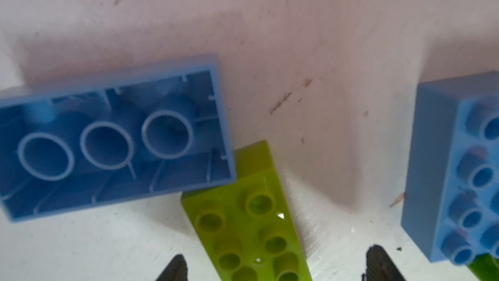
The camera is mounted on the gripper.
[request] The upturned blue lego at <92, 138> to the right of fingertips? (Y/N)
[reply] N
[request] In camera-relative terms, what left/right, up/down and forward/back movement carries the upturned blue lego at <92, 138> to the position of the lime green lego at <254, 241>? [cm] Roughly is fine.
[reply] 4 cm right, 3 cm down, 2 cm forward
